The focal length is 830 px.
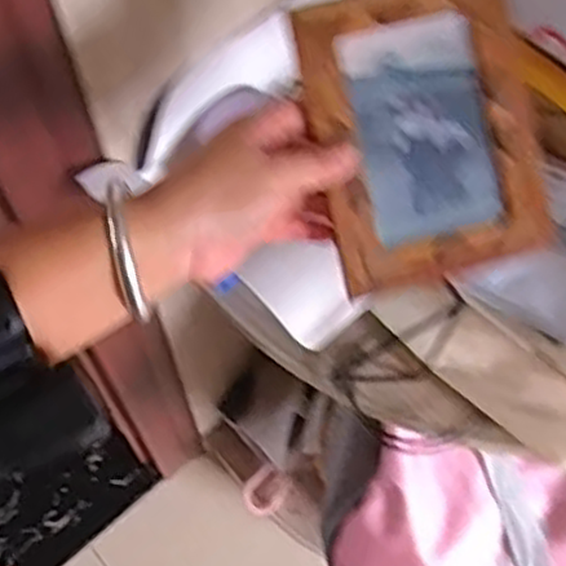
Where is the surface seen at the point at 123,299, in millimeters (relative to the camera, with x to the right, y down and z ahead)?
(-74, 8, 386)

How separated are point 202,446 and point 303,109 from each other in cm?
95.2

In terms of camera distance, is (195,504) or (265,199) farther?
(195,504)

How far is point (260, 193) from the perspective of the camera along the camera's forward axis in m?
0.387

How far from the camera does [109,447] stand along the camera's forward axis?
53.31 inches

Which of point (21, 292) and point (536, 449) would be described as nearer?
point (21, 292)

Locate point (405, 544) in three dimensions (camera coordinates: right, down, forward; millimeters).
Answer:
(106, 229, 744)

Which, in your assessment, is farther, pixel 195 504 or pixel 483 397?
pixel 195 504

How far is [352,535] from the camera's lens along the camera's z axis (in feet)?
2.513

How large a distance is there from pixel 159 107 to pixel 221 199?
267 mm

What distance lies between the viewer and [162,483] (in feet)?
4.355

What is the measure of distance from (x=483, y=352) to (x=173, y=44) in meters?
0.332

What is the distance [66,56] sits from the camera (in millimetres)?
538

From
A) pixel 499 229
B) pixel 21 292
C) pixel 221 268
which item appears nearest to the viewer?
pixel 21 292

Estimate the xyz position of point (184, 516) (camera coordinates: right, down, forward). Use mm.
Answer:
(-153, 360, 1296)

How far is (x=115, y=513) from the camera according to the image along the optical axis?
1316 mm

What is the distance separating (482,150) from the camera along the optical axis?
45.0 cm

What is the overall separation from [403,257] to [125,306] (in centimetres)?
15.0

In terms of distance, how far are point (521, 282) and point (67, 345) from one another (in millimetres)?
364

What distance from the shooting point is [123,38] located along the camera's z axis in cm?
55.8

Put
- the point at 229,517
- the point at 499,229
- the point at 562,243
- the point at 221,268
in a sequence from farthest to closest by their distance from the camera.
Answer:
the point at 229,517 > the point at 562,243 > the point at 499,229 > the point at 221,268

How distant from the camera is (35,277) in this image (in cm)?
36.3

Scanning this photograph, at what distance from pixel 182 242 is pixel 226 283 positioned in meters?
0.292
